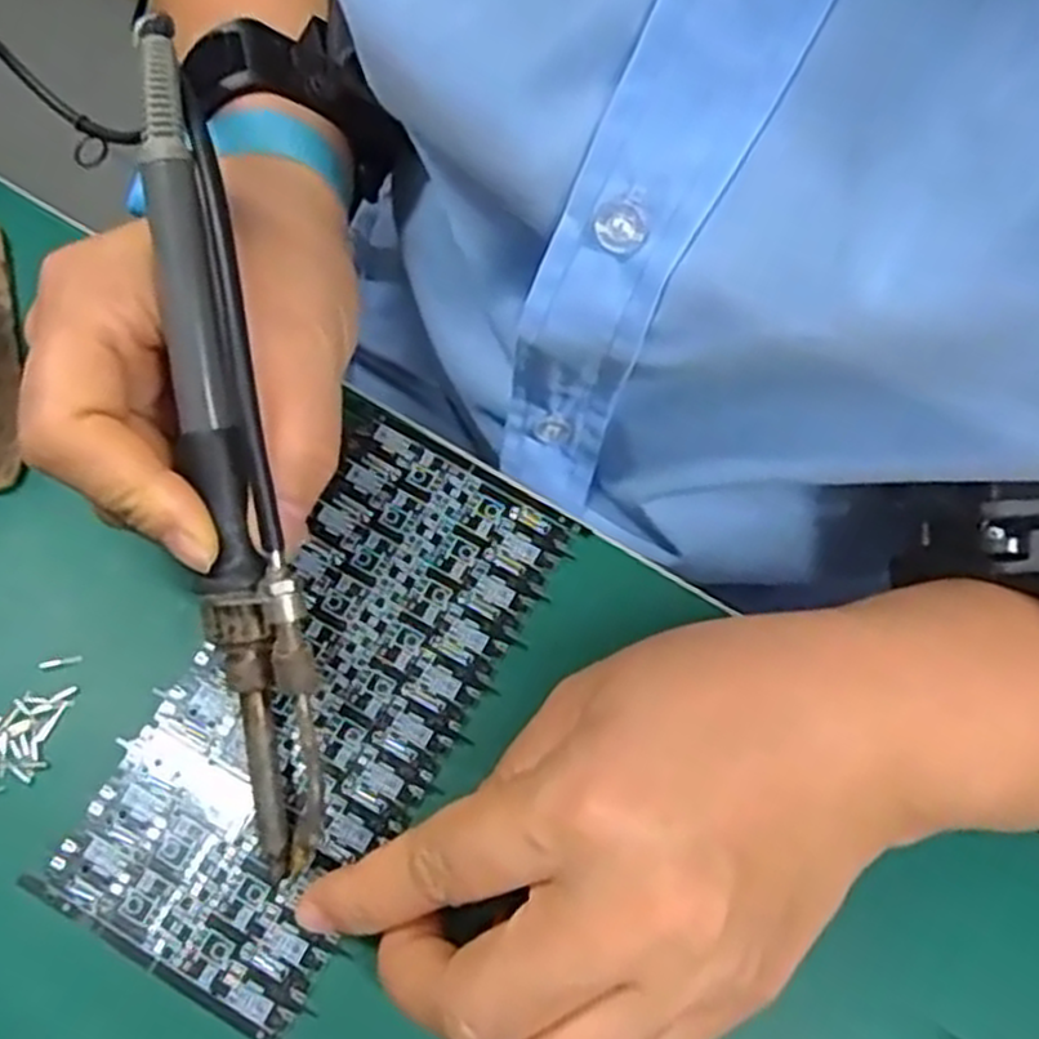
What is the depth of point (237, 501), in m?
0.225
